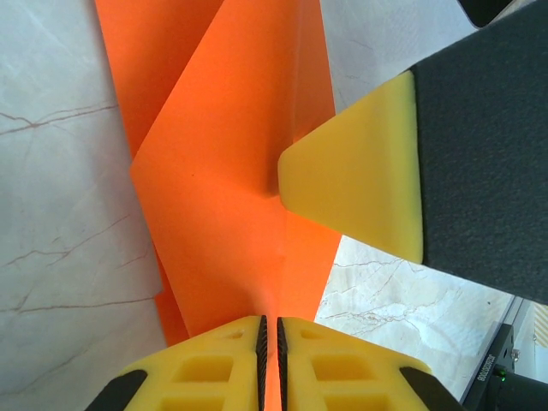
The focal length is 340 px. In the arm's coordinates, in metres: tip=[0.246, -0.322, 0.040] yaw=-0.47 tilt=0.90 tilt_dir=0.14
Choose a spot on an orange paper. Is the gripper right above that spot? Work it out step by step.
Orange paper: pixel (223, 171)
Going straight down, the gripper lands at: (220, 316)
Error right in the image ≈ -0.010 m
Error up in the image ≈ 0.044 m
Image right, in the arm's axes = (cos(yaw), sin(yaw)) = (cos(-0.47), sin(-0.47)) = (0.892, -0.453)
Image up, in the arm's axes = (-sin(yaw), cos(yaw)) = (0.453, 0.892)
Move = error right × image right + error up × image up = -0.010 × (0.892, -0.453) + 0.044 × (0.453, 0.892) = (0.011, 0.044) m
Goal = tip + move = (0.246, -0.322) + (0.011, 0.044) = (0.257, -0.278) m
Distance to move = √(0.011² + 0.044²) = 0.045 m
Lined up (within 0.02 m)? 0.045 ≥ 0.02, so no
